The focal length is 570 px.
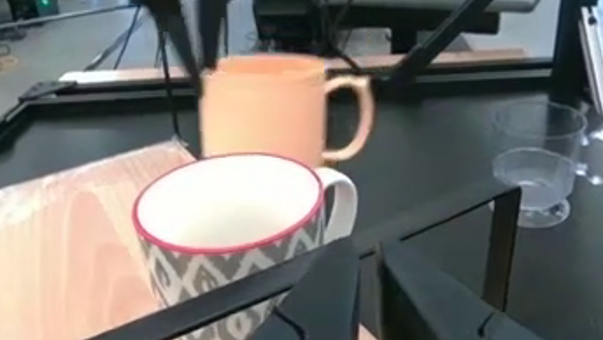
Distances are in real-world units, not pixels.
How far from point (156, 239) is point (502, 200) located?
13.4cm

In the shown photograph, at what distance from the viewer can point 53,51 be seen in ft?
13.565

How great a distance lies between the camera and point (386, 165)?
0.589m

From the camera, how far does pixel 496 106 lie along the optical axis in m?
0.706

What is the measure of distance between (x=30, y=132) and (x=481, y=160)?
0.557 m

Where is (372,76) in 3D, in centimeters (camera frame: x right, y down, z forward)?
(9.9, -13.0, 78.6)

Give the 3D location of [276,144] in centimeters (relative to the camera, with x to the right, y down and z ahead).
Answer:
(-1.6, -1.6, 35.8)

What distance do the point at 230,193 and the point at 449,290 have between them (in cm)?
18.4

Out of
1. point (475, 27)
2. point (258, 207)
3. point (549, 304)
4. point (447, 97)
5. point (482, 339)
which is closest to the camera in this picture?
point (482, 339)

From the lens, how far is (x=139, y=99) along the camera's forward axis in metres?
0.788

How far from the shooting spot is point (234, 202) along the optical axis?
25.1 centimetres

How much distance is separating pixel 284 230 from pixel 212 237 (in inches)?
1.14

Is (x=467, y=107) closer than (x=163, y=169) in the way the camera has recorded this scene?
No

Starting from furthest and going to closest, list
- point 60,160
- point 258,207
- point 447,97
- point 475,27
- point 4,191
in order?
1. point 475,27
2. point 447,97
3. point 60,160
4. point 4,191
5. point 258,207

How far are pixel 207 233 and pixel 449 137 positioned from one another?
0.460 metres

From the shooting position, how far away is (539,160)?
0.471 m

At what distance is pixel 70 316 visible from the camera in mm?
345

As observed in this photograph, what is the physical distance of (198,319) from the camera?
14.5 centimetres

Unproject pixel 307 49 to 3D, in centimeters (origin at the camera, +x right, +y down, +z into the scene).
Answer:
(0.9, -16.8, 79.7)

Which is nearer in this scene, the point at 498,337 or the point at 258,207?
the point at 498,337

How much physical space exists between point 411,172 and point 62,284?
33.9cm

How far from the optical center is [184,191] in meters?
0.262
